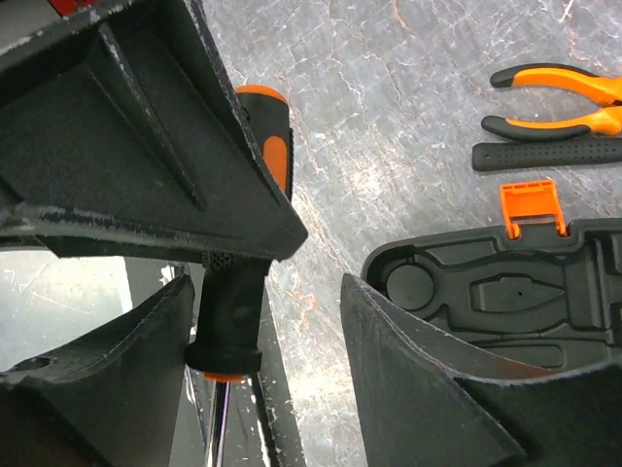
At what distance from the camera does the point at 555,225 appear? Estimated at 11.9in.
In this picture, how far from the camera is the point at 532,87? Approximately 13.6in.
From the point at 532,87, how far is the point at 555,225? About 4.6in.
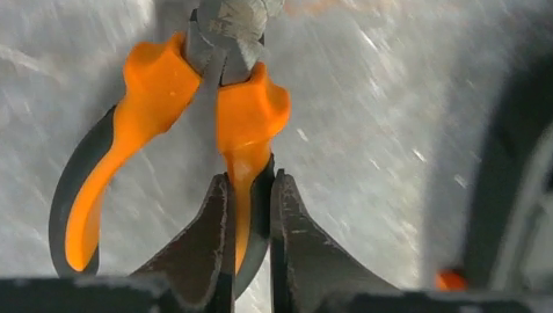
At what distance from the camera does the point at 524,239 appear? Estimated at 6.2in.
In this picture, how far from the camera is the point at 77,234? Approximately 5.7in.
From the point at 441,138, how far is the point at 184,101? About 3.7in.
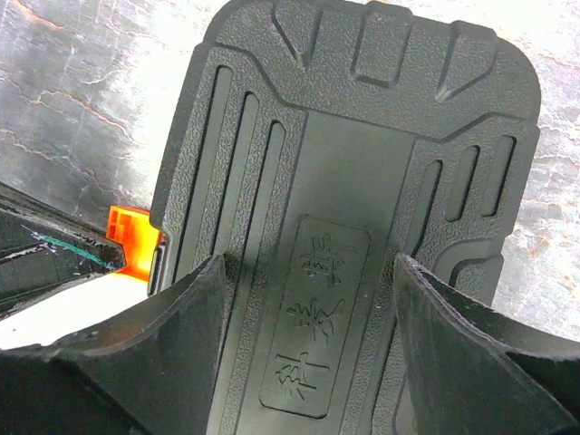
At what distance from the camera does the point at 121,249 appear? Estimated at 7.9in.
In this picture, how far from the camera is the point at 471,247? Approximately 5.7in.
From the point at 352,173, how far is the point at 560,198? About 5.4in.
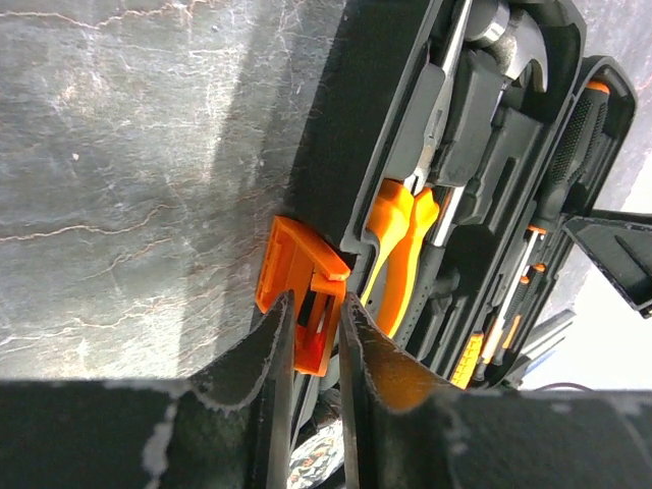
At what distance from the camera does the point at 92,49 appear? Estimated at 4.0in.
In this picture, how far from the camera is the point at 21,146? Approximately 4.0in.
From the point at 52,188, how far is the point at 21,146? About 0.5in.
